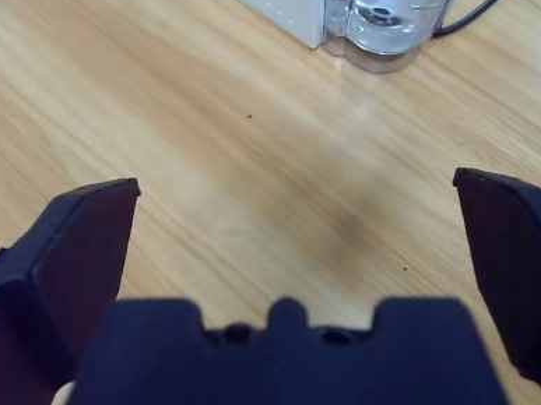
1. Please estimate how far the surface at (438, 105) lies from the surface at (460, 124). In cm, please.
~2.2 centimetres
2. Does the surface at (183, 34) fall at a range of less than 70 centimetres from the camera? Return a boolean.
true
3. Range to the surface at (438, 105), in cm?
~30.9 centimetres
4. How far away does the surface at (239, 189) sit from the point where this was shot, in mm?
~306 millimetres
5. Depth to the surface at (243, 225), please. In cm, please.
~29.9 centimetres
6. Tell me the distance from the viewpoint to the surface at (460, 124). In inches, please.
~12.0 inches
